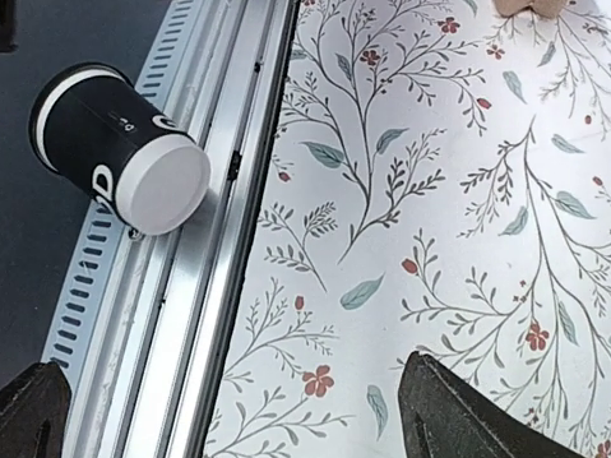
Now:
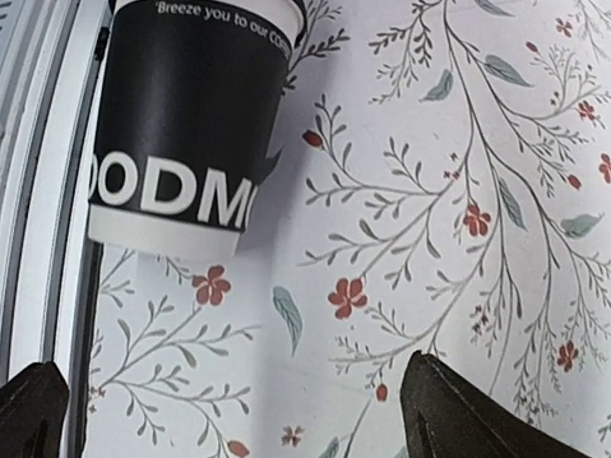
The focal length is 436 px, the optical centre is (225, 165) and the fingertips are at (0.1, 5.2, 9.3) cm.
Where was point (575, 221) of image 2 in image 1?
out of view
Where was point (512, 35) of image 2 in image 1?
[581, 171]
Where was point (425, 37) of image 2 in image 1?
[507, 177]
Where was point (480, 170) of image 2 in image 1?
[543, 294]
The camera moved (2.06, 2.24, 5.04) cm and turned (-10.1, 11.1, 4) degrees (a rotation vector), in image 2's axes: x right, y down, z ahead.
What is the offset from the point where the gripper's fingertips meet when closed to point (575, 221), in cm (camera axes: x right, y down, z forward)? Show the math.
Match in image 1: out of view, so can't triangulate
Estimated depth ≈ 17.3 cm
Right of the camera ≈ 18.1 cm
Down from the camera ≈ 2.9 cm
From the fingertips = (right, down, depth) − fingertips = (18.1, 2.9, 17.3) − (0.1, 5.2, 9.3) = (18.0, -2.3, 8.0) cm
Between the fingers? no
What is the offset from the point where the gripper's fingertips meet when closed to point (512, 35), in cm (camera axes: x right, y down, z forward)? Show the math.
Match in image 1: (581, 171)
Lens distortion: too large to triangulate
Estimated depth ≈ 21.0 cm
Right of the camera ≈ 16.9 cm
Down from the camera ≈ -7.7 cm
From the fingertips = (right, down, depth) − fingertips = (16.9, -7.7, 21.0) − (0.1, 5.2, 9.3) = (16.8, -12.9, 11.7) cm
Between the fingers? no
